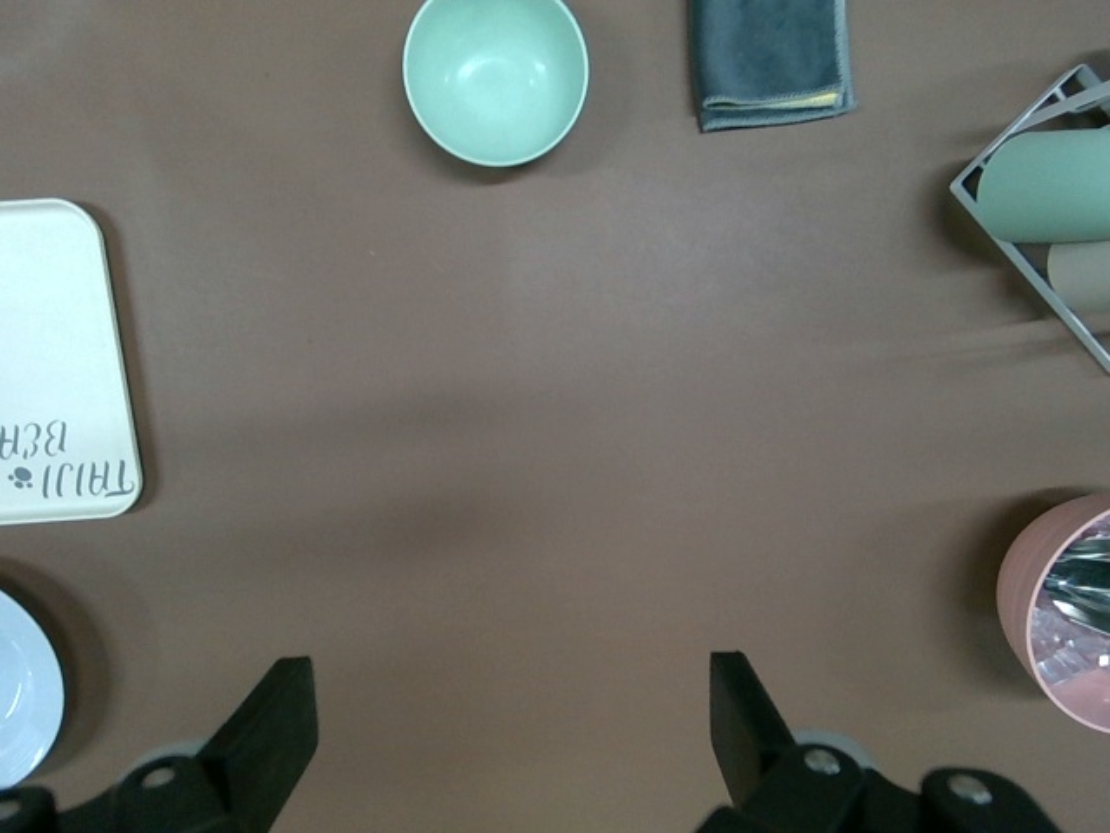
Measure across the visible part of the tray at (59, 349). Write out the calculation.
Real span ≈ 26.8 cm
Edge pixels: (71, 203), (71, 519)
Span in pixels = 519 - 203 = 316 px
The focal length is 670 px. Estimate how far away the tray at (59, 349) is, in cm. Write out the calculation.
Depth = focal length * real span / span in pixels = 670 * 26.8 / 316 = 56.8 cm
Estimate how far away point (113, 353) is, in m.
0.56
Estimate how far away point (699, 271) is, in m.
0.56
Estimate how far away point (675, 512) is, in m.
0.59
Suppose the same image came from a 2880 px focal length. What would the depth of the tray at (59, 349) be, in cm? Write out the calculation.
Depth = focal length * real span / span in pixels = 2880 * 26.8 / 316 = 244.3 cm
